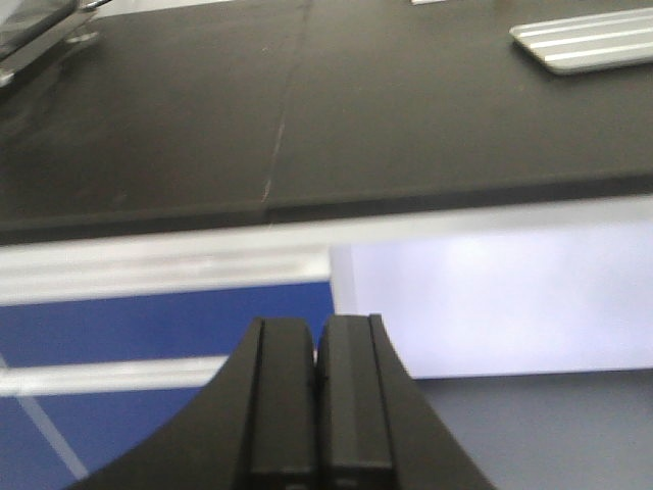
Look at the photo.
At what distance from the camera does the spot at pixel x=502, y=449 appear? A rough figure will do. 38 inches
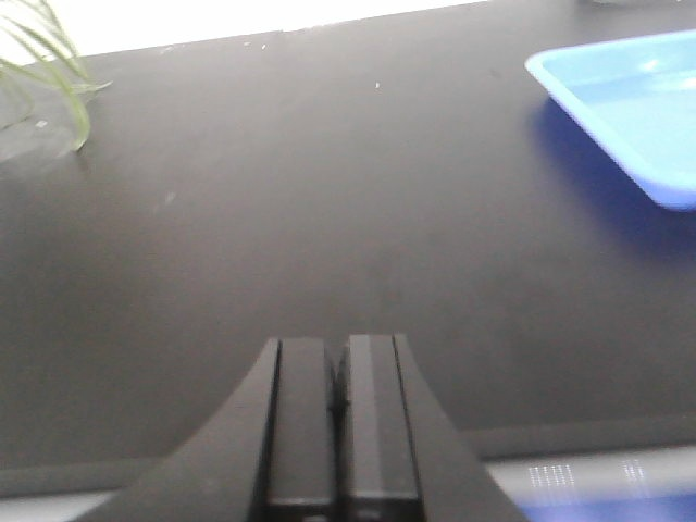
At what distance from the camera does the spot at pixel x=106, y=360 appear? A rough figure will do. 12 inches
